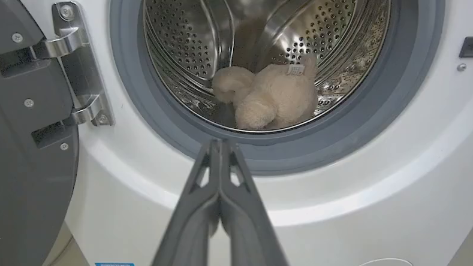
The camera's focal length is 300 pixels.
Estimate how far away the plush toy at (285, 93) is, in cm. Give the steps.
Physical span ≈ 15.7 cm
Edge pixels: (234, 106), (315, 86)
Span in pixels = √((315 - 234)² + (106 - 86)²) = 83 px
Depth = focal length · physical span / span in pixels = 300 · 15.7 / 83 = 56.7 cm
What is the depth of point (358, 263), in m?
0.48
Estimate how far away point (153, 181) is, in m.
0.41
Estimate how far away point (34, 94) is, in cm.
26.4
